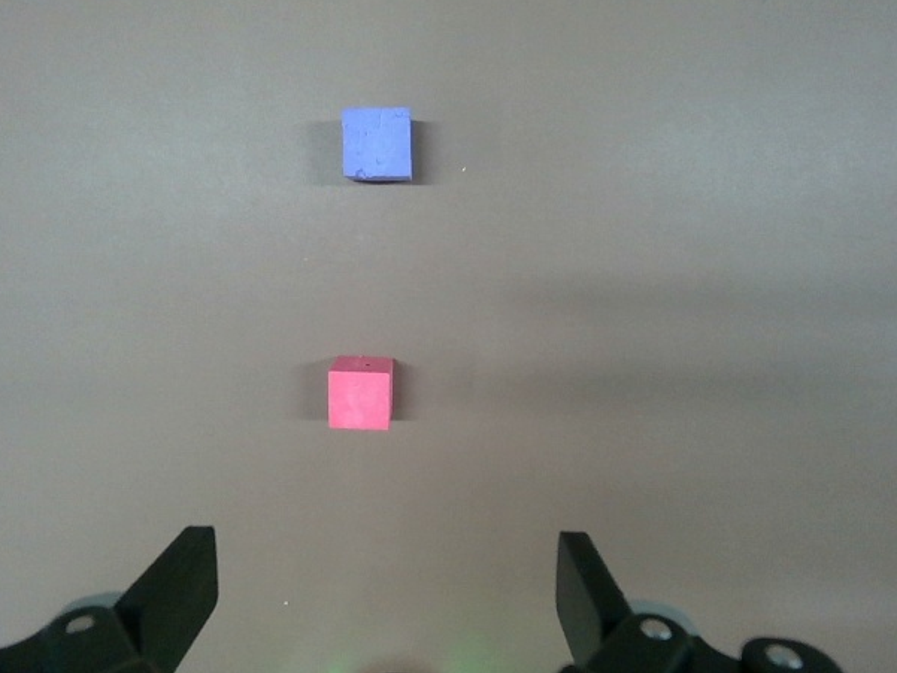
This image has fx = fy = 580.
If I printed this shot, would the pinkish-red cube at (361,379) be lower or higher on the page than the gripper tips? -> higher
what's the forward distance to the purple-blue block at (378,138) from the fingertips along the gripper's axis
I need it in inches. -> about 14.6 in
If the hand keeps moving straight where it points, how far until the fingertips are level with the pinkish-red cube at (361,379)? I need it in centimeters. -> about 39.7 cm
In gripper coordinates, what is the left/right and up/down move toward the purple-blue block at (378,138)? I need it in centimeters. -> left: 3.1 cm and up: 21.5 cm
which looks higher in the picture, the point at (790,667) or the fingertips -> the fingertips
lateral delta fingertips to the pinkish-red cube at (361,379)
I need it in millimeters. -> left: 50 mm
